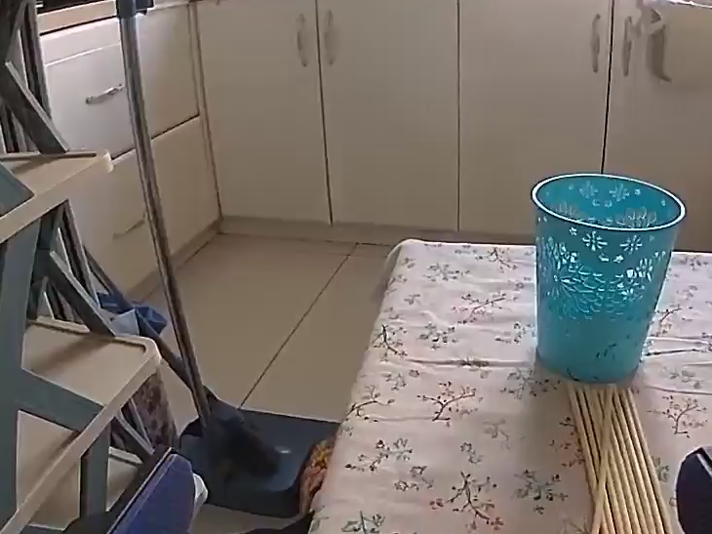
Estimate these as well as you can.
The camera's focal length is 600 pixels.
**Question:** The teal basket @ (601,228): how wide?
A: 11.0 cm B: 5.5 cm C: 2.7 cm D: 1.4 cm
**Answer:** A

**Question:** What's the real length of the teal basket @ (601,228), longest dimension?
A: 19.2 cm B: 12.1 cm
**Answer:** A

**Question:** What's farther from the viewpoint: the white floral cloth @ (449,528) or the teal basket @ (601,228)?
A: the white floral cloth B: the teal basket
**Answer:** B

